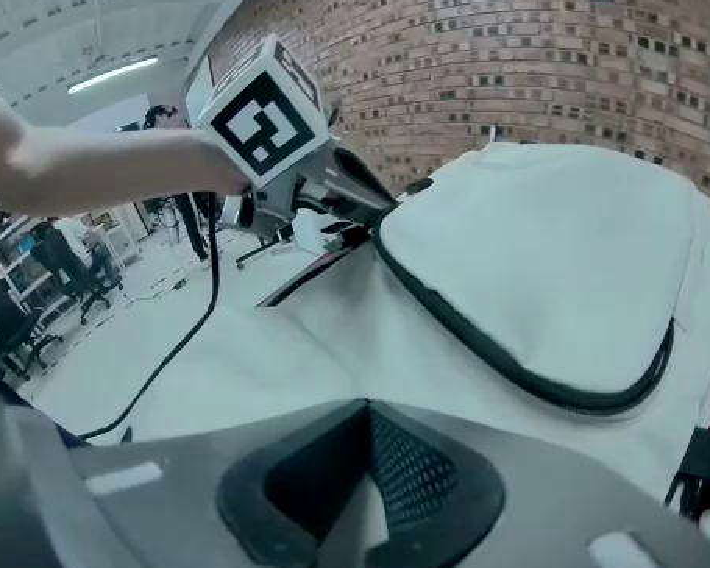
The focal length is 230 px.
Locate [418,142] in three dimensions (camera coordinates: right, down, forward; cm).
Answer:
(36.2, -82.3, 121.9)

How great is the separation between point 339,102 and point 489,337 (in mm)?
1826

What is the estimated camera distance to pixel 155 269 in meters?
2.20

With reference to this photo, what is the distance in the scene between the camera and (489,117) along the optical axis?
89.2 cm

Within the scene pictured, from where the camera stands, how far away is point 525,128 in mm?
810

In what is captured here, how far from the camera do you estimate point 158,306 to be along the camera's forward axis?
1.63m

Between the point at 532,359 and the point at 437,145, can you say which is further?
the point at 437,145

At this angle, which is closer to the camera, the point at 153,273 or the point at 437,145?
the point at 437,145

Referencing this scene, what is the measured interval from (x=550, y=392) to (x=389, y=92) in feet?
5.19

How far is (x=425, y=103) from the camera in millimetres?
1060

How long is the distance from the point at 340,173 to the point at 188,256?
279.9 centimetres

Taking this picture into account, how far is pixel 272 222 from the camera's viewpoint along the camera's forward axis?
208mm

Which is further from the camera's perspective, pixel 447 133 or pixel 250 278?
pixel 250 278

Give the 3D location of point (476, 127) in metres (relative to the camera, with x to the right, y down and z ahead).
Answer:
(0.594, -0.786, 0.957)

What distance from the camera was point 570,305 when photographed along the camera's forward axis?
108 millimetres

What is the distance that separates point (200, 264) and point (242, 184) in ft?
7.79

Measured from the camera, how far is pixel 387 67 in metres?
1.06
